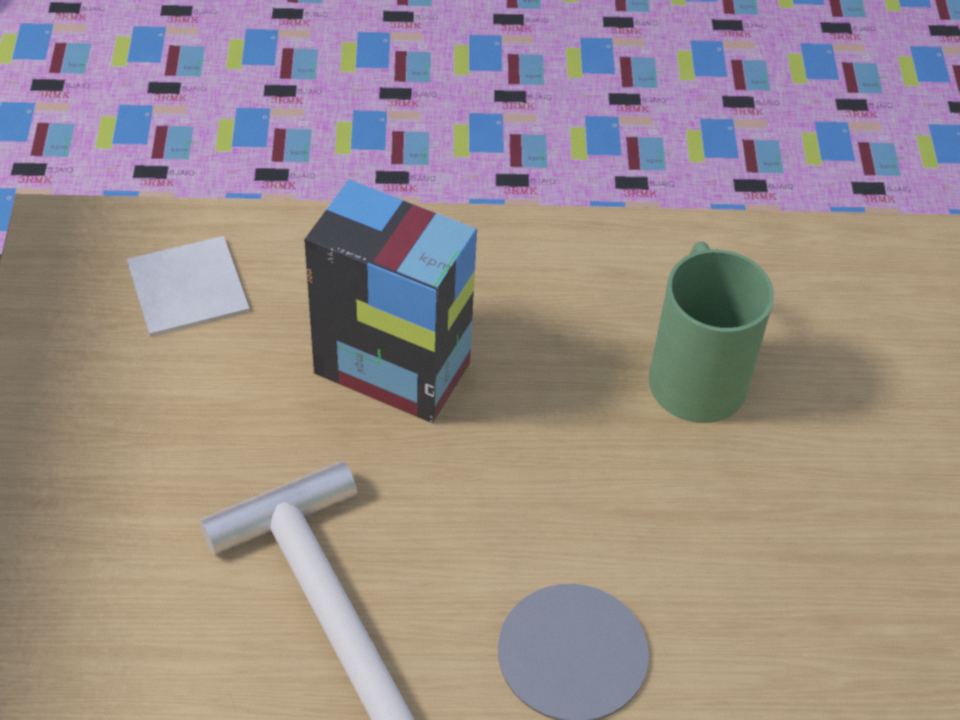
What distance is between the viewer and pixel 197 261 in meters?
1.31

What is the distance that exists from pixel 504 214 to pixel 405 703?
1.496 feet

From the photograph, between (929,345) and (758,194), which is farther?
(758,194)

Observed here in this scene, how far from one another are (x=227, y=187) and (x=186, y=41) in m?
0.33

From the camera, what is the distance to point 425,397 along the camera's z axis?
47.58 inches

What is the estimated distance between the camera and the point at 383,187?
95.15 inches

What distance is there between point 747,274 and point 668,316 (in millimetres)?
71

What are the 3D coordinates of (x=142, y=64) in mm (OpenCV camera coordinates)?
(-526, -461, 2555)

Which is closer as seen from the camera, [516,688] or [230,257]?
[516,688]

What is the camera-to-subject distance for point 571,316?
1299mm

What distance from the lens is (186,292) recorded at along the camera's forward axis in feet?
4.24

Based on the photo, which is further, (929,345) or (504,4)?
(504,4)

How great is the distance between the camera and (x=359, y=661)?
3.554 ft

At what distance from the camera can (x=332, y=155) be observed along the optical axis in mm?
2452

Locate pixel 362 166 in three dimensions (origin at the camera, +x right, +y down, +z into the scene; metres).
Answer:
(-0.175, -0.288, 2.441)

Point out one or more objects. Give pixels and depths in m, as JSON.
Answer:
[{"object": "tile", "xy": [187, 286], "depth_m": 1.296}, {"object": "mug", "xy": [705, 355], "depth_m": 1.176}]

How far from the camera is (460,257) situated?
3.709 feet

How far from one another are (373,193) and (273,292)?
18.1 cm
